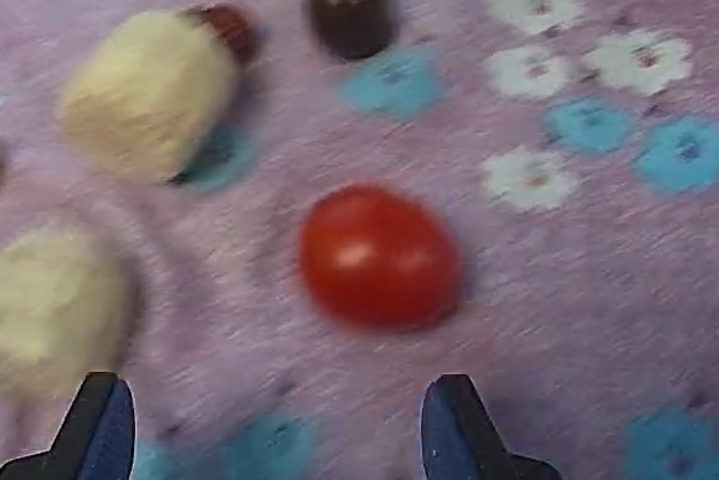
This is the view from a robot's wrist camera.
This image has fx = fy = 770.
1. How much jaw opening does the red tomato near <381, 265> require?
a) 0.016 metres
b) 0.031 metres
b)
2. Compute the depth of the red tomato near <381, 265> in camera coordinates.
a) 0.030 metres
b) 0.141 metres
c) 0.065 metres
b)
